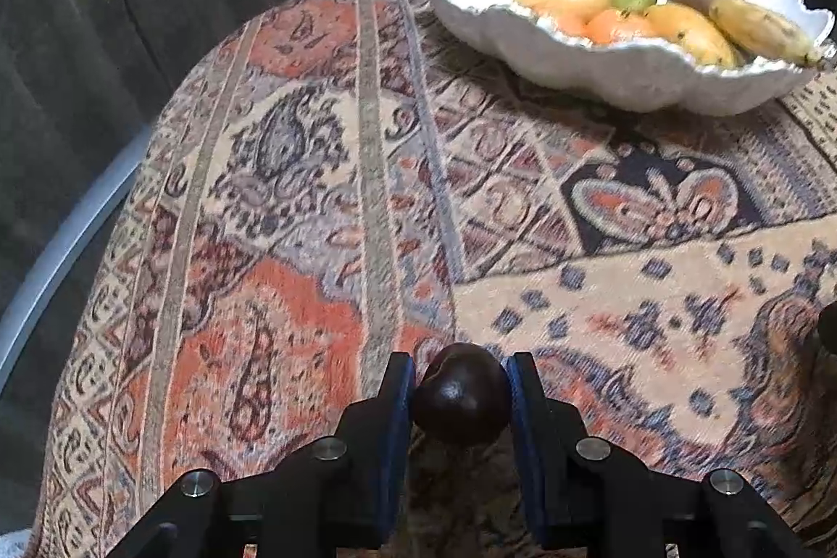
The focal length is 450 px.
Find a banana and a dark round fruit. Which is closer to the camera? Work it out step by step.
Banana: at (753, 26), depth ≈ 18.1 cm
Dark round fruit: at (459, 402), depth ≈ 10.5 cm
Compare the depths: 10.5 < 18.1
Closer: dark round fruit
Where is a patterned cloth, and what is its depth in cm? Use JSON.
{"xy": [350, 187], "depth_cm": 21.1}
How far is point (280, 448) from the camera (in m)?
0.142
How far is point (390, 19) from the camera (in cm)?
30.9
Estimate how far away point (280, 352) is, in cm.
16.4
